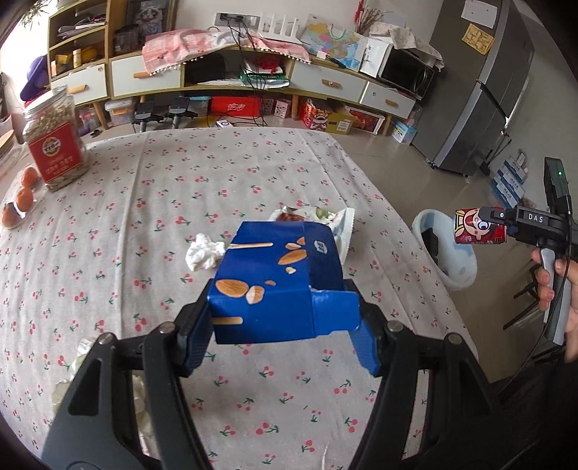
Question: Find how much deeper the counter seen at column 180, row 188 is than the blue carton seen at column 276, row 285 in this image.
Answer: The gap is 0.178 meters.

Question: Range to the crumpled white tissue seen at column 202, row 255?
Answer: Roughly 0.199 meters.

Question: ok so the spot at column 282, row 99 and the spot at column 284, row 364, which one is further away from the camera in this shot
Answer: The spot at column 282, row 99 is deeper.

